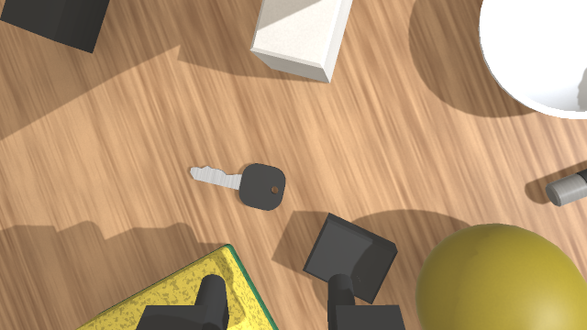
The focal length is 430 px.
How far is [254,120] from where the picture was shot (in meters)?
0.226

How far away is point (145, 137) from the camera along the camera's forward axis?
23.5cm

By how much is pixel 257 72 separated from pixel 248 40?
0.057ft

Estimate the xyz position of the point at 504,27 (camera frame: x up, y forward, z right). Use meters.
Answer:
(0.064, 0.200, 0.098)

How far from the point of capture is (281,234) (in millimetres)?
227

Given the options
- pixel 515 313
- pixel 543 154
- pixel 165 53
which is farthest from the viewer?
pixel 165 53

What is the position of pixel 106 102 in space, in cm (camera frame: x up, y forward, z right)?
(3.5, 23.7, -10.3)

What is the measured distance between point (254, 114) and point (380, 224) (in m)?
0.086

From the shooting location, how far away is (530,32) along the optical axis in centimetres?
20.0

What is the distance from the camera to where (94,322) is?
21.0cm

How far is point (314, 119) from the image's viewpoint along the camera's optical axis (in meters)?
0.221

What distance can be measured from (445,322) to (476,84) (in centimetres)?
11.3

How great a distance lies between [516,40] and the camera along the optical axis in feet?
0.659

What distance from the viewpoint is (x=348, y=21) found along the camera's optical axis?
8.50 inches

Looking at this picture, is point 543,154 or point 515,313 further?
point 543,154

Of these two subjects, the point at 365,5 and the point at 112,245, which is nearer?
the point at 365,5

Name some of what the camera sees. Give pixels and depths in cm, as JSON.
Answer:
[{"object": "bowl", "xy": [538, 52], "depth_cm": 20.0}, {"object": "block", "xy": [351, 257], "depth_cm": 20.2}, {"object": "ball", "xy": [500, 282], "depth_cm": 15.3}, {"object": "key", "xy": [249, 183], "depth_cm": 22.5}]

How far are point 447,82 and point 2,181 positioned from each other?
0.253 metres
